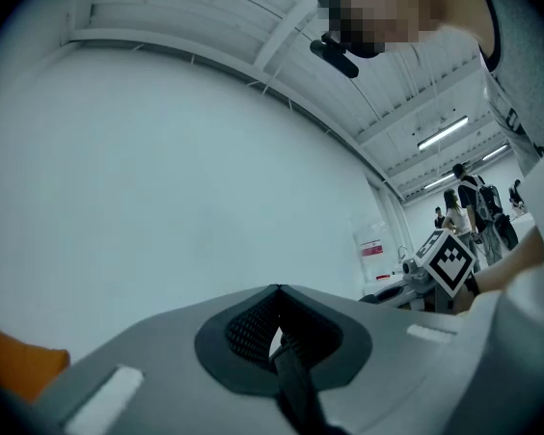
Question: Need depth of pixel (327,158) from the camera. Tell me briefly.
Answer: I'd estimate 136.1 cm.

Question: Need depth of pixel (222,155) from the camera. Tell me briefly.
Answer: Somewhere near 65.6 cm.

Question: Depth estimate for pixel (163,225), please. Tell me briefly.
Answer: Depth: 42.1 cm.

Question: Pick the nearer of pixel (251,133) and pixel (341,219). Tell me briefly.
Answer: Pixel (251,133) is closest.

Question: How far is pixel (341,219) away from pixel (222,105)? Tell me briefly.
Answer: Somewhere around 117.5 cm.

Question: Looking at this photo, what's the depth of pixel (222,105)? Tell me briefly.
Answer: Around 79.3 cm.

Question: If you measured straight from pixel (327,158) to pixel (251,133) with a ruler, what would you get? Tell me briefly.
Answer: I'd say 86.7 cm.

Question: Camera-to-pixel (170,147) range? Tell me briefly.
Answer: The depth is 51.6 cm.

